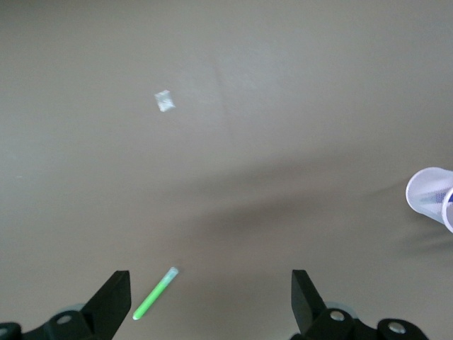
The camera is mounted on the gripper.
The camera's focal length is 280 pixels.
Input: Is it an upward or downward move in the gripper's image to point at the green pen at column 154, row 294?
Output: down
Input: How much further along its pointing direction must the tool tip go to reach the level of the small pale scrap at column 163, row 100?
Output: 302 mm
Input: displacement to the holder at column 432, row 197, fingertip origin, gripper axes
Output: right by 316 mm; up by 4 mm; forward by 246 mm
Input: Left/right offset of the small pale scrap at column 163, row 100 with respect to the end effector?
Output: left by 97 mm
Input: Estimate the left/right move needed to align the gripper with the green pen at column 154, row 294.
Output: left by 133 mm
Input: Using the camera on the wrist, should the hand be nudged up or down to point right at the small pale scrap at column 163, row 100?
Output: up
